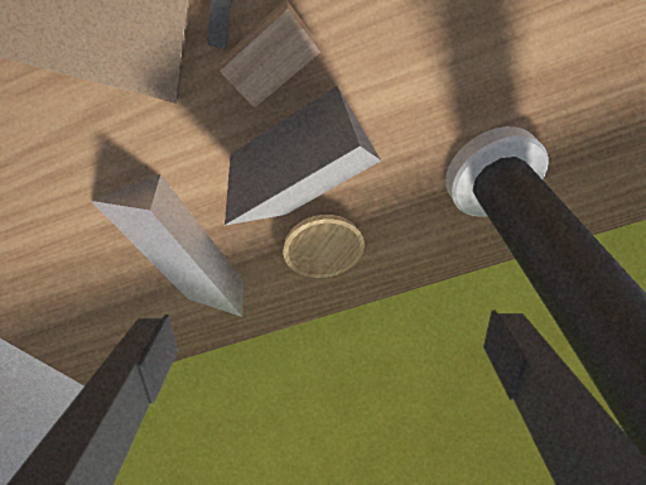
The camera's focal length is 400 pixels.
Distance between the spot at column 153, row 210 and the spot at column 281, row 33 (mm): 162
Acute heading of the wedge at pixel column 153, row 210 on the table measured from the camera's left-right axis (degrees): 71
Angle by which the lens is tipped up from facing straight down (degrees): 44
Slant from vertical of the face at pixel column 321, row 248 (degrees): 90
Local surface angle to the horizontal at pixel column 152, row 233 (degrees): 35
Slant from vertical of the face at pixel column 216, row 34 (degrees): 90
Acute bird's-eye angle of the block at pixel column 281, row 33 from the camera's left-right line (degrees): 37
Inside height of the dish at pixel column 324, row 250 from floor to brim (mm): 17
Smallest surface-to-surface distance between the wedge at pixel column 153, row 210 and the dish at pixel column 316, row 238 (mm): 62
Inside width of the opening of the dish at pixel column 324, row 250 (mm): 73
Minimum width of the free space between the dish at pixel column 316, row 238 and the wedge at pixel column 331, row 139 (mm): 13
